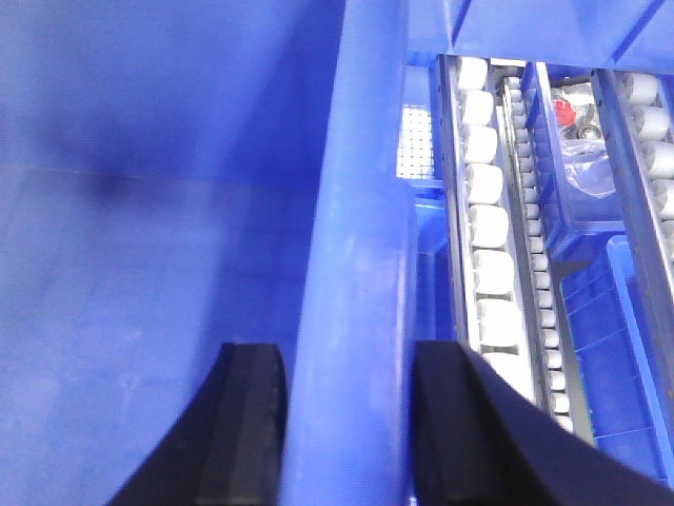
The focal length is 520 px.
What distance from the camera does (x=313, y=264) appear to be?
0.119 m

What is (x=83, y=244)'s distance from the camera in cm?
30.0

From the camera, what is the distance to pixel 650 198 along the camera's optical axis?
1.366 feet

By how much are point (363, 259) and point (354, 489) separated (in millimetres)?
46

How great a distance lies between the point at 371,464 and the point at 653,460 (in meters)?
0.768

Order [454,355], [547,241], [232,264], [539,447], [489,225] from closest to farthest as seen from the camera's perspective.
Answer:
[539,447]
[454,355]
[232,264]
[489,225]
[547,241]

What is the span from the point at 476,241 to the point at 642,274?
13.8cm

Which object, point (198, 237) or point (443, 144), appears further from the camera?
point (443, 144)

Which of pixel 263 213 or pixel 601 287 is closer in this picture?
pixel 263 213

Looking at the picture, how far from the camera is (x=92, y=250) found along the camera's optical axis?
0.299 metres

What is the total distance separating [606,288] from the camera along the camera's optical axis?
2.707 ft

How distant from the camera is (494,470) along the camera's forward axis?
3.08 inches

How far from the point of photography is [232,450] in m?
0.078

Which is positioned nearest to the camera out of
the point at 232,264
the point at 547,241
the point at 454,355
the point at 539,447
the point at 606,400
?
the point at 539,447

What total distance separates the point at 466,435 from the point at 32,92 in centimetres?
26.7

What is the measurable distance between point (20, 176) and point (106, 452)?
0.579 ft

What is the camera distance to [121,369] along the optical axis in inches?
10.52

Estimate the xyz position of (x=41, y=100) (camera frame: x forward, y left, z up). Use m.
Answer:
(0.266, 0.150, 0.068)

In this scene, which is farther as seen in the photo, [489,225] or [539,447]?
[489,225]

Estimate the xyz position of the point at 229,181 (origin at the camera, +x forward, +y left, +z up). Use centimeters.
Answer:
(31.9, 6.7, 3.2)

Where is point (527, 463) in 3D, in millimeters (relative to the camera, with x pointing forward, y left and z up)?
(70, -25, -31)

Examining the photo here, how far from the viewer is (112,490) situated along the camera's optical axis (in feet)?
0.800

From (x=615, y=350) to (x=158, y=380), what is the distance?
2.404 ft
